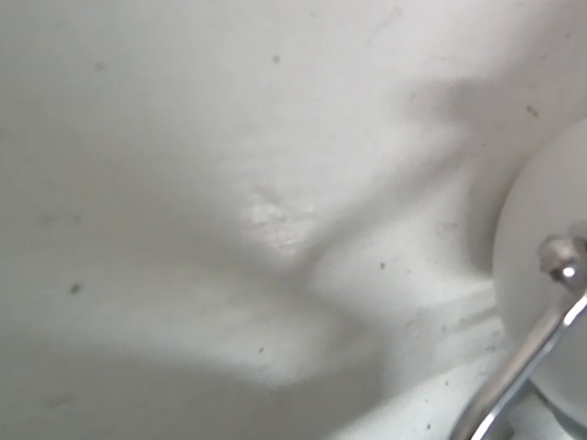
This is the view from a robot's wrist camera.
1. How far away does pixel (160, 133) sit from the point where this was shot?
In camera coordinates, pixel (160, 133) has a depth of 71 mm.
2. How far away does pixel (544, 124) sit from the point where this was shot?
In camera coordinates, pixel (544, 124) has a depth of 95 mm.
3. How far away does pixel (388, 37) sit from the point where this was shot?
In camera coordinates, pixel (388, 37) has a depth of 76 mm.
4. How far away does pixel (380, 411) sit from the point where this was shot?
In camera coordinates, pixel (380, 411) has a depth of 110 mm.
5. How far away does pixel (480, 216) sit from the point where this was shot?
In camera coordinates, pixel (480, 216) has a depth of 99 mm.
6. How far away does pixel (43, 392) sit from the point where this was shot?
In camera coordinates, pixel (43, 392) has a depth of 80 mm.
